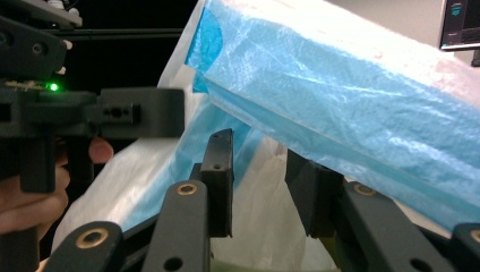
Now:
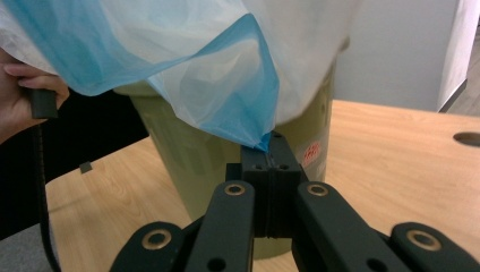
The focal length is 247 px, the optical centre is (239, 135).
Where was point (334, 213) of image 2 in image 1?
on the gripper
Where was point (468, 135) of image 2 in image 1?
out of view
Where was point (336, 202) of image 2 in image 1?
on the gripper
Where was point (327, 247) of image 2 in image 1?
on the gripper
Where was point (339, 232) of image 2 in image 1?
on the gripper
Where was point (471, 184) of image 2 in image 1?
out of view
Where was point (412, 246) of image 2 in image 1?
on the gripper
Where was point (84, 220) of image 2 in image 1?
out of view
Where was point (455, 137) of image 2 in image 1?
out of view
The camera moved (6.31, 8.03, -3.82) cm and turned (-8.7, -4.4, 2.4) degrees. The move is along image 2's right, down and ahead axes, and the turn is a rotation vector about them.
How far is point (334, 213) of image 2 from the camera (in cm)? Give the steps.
Match in image 1: it moves with the camera, so can't triangulate
Depth by eye ≈ 6.1 cm
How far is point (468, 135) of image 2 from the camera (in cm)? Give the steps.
Match in image 1: out of view, so can't triangulate
Depth by eye ≈ 37.9 cm
